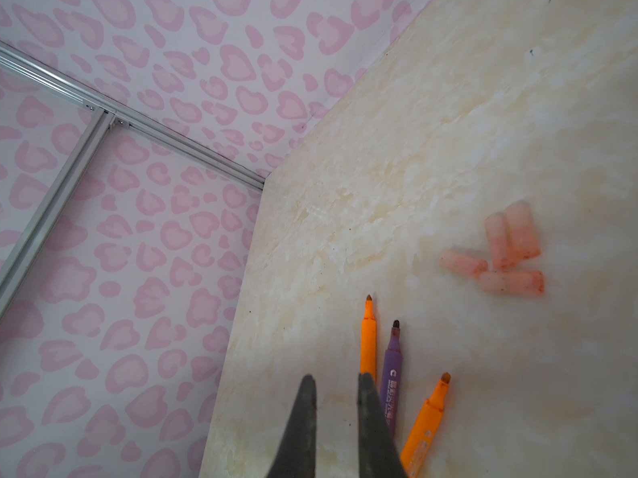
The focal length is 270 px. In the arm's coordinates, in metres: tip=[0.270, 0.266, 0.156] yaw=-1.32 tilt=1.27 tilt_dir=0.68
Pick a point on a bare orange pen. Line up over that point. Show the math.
Bare orange pen: at (369, 322)
Spot straight below the gripper: (520, 407)
Offset right in the picture ≈ -0.112 m
Offset up in the picture ≈ 0.075 m
Picture right, in the arm's axes = (cos(yaw), sin(yaw)) = (cos(-1.32), sin(-1.32)) = (0.248, -0.969)
Picture up, in the arm's axes = (-sin(yaw), cos(yaw)) = (0.969, 0.248)
Move = offset right * picture right + offset up * picture up = -0.112 * (0.248, -0.969) + 0.075 * (0.969, 0.248) = (0.045, 0.127) m
Goal = tip + move = (0.270, 0.266) + (0.045, 0.127) = (0.315, 0.393) m
Length of the move = sqrt(0.045^2 + 0.127^2) = 0.135 m
Already lined up (within 0.02 m)? 0.135 >= 0.02, so no
